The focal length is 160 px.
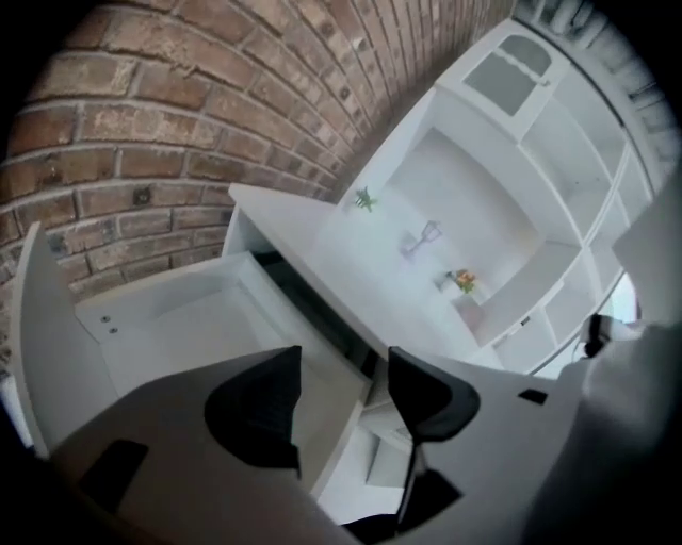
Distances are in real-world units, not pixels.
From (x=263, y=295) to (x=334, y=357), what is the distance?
0.170 metres

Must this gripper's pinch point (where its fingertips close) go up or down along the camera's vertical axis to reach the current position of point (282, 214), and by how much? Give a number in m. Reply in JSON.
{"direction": "up", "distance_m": 0.137}

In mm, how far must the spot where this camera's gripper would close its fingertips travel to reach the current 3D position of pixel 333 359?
178

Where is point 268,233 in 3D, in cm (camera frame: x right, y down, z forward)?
(-8.9, -4.5, 18.0)

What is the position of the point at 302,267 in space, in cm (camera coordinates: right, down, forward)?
(-4.4, -0.4, 17.2)

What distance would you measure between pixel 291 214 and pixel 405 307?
0.806 ft

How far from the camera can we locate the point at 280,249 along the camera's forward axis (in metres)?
0.177

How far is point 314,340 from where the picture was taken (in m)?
0.262

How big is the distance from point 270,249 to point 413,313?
348mm

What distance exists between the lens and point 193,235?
296 millimetres

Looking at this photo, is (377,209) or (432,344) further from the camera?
(377,209)

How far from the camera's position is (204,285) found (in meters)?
0.227

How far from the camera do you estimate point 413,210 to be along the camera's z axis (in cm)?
64.5

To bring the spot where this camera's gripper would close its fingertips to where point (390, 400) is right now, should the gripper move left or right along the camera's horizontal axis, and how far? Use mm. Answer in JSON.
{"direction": "right", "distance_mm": 63}

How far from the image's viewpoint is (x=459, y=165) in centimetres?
51.4

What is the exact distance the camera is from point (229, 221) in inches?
14.39

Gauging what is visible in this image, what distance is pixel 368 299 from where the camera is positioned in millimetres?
203

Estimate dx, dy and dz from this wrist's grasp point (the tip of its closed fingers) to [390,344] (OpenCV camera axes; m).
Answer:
(0.045, 0.027, 0.054)

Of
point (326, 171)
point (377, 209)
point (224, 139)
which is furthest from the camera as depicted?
point (377, 209)

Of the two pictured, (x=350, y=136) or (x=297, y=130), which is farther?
(x=350, y=136)

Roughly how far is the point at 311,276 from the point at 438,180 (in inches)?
28.12

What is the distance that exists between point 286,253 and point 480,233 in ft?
2.541

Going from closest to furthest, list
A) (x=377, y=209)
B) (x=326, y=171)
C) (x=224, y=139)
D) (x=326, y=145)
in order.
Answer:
(x=224, y=139) < (x=326, y=145) < (x=326, y=171) < (x=377, y=209)

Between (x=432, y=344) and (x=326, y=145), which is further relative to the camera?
(x=326, y=145)

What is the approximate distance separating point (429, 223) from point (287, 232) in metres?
0.539

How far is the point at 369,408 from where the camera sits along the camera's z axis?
0.693ft

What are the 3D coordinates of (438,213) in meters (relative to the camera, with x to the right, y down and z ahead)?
(0.414, -0.250, 0.610)
